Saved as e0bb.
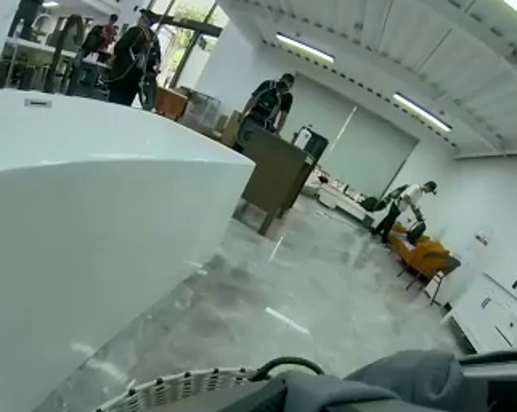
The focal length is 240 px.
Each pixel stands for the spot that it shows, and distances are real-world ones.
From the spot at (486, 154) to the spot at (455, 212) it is 1.3 m.
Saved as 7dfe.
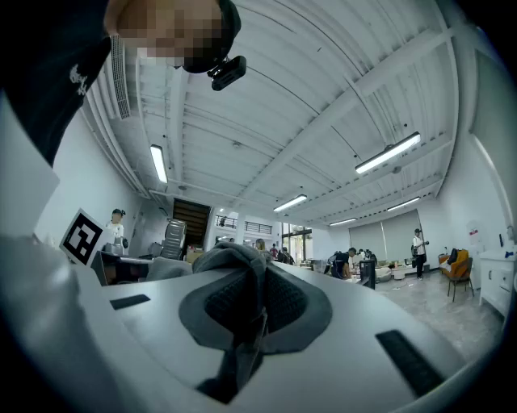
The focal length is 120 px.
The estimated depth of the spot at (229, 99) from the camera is 1.2 m.
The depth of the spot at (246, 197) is 3.3 m.
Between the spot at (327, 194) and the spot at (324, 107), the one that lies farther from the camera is the spot at (327, 194).
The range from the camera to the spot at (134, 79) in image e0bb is 2.8 m.
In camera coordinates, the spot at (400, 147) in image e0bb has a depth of 4.6 m.
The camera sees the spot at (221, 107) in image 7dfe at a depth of 1.3 m.
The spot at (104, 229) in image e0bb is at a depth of 0.5 m.
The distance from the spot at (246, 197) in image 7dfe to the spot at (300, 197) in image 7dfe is 1.4 m.
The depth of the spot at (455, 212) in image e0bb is 3.7 m.
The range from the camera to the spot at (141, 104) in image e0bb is 3.0 m.
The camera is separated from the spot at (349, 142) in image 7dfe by 1.6 m.
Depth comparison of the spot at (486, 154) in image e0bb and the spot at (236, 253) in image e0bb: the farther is the spot at (486, 154) in image e0bb.
